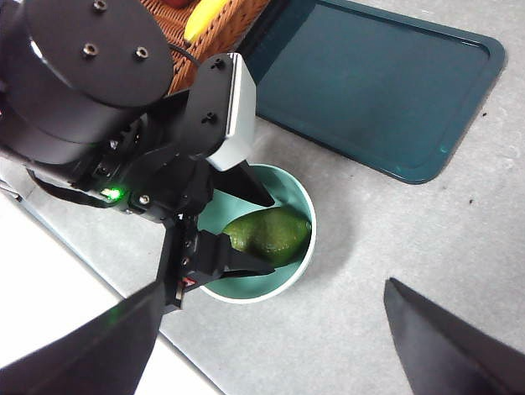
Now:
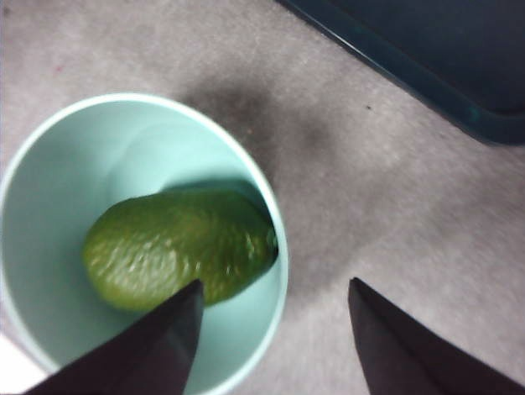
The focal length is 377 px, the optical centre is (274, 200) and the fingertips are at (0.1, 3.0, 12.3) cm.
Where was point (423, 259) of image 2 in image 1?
[390, 242]
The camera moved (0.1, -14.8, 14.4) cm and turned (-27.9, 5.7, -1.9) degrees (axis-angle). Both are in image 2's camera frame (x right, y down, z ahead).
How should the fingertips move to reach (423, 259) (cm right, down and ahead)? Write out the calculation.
Match in image 1: (390, 242)
Lens distortion: small
With the camera's turn undone = (390, 242) rotated by (27.9, -5.7, 1.9) degrees = (357, 56)
Parallax in y = 56 - 259 = -203 px
Pixels from centre = 56 - 200 = -144 px
Depth = (focal length * move down - pixels from centre * move ahead) / parallax = (377 * (-14.8) - (-144) * 14.4) / (-203) = (-5579.6 - (-2073.6)) / (-203) = -3506 / (-203) = 17.3 cm
Right of the camera = (x - centre x) * depth / focal length = (423 - 274) * 17.3 / 377 = 6.8 cm
Down from the camera = (y - centre y) * depth / focal length = (259 - 200) * 17.3 / 377 = 2.7 cm
From the fingertips = (right, down, depth) - fingertips = (6.8, 2.7, 17.3) - (0.1, 3.0, 12.3) = (6.7, -0.3, 5.0) cm
Would closing now pinch that exact spot? no
